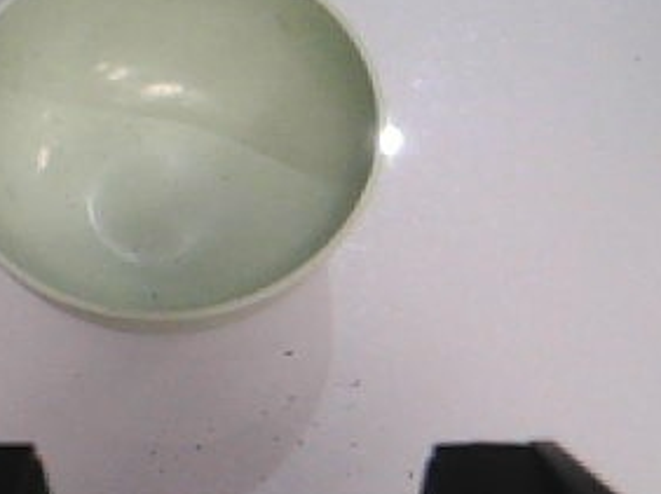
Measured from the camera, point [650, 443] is 37 cm away.
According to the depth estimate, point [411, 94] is 42 cm from the camera.
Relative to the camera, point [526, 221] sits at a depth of 41 cm.
